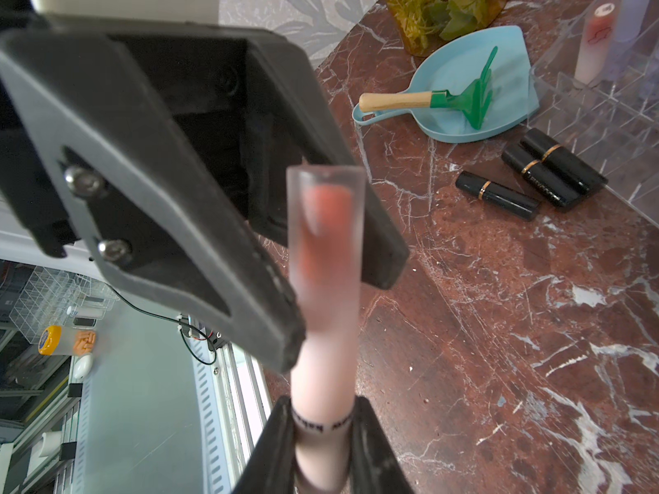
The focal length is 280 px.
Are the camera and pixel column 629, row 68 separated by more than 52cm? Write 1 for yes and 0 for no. 0
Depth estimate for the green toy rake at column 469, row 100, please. about 33.9cm
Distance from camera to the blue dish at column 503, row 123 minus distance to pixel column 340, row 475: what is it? about 23.6cm
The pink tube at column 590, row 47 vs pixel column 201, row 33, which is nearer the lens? pixel column 201, row 33
